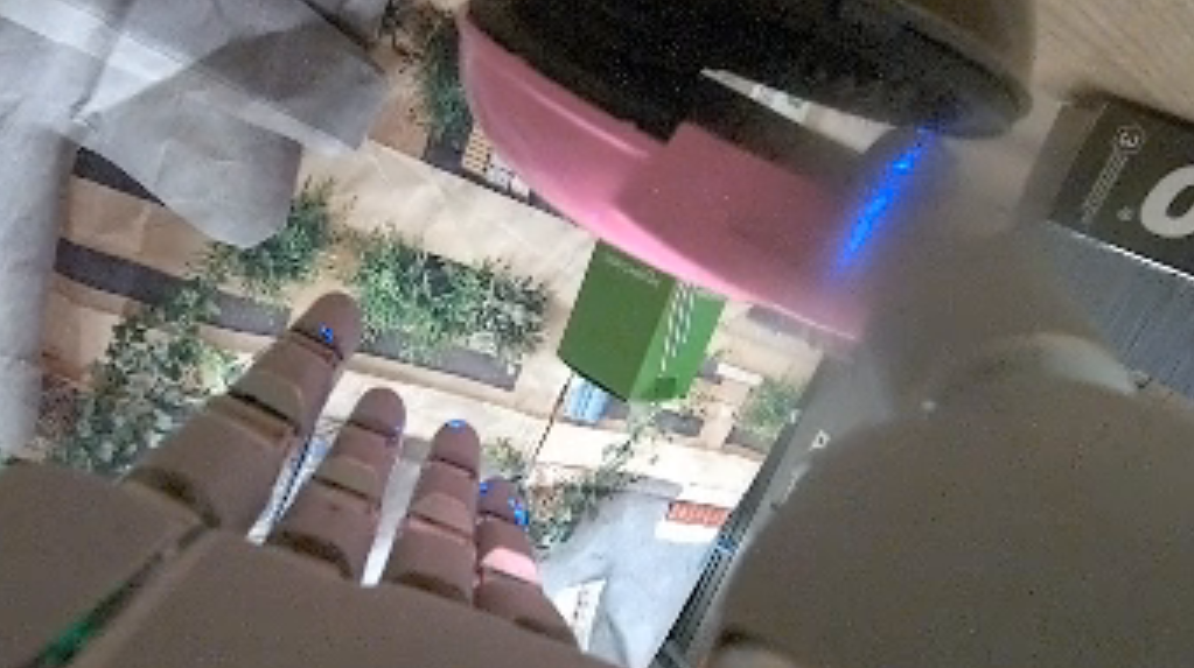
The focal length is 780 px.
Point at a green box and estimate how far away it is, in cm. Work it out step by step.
Location: (639, 330)
Endpoints: (574, 303), (701, 361)
Apparent span = √((701 − 574)² + (361 − 303)²) = 140 px
Physical span ≈ 8.6 cm
Distance from the camera = focal length × physical span ÷ apparent span = 780 × 8.6 ÷ 140 = 47.9 cm
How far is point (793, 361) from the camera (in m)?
1.15
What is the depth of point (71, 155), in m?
0.62
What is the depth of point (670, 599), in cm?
130.1
